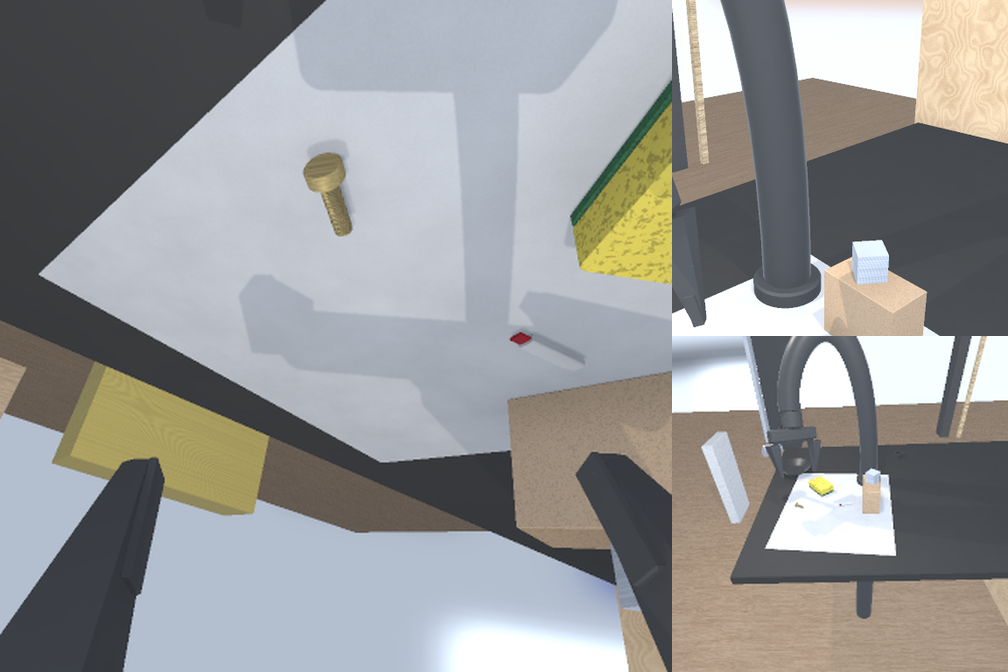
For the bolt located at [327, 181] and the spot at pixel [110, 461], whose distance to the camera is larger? spot at pixel [110, 461]
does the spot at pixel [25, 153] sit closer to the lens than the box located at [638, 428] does Yes.
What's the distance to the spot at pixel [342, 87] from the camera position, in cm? 15.7
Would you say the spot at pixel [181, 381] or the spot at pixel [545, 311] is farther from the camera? spot at pixel [181, 381]
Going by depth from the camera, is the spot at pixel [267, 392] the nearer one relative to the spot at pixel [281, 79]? No.
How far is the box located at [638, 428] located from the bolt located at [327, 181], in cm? 22.6
